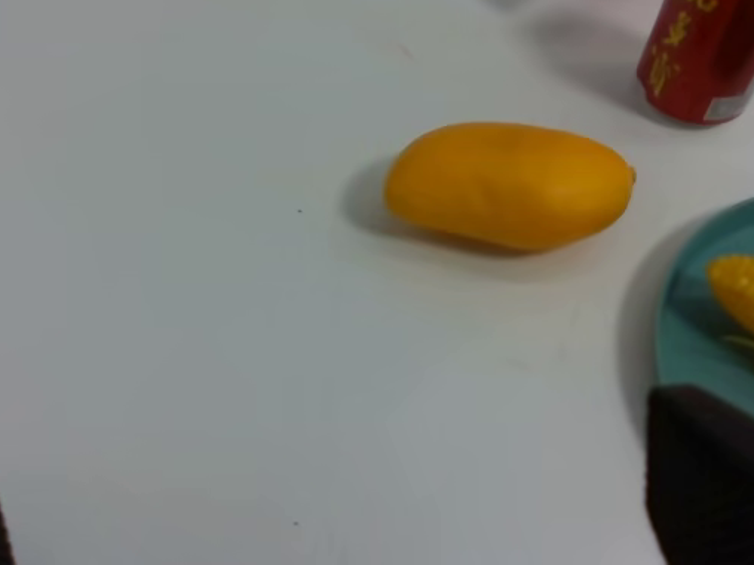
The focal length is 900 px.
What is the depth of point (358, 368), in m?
0.427
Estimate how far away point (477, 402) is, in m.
0.419
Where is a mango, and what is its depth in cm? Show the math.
Position in the image: (511, 184)
Edges: (388, 168), (626, 204)
Size in the image = sqrt((626 - 388)^2 + (204 - 168)^2) = 241 px
True size: about 12.0 cm
Distance from the camera = focal length * true size / size in the image = 900 * 12.0 / 241 = 44.8 cm
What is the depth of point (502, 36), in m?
0.602
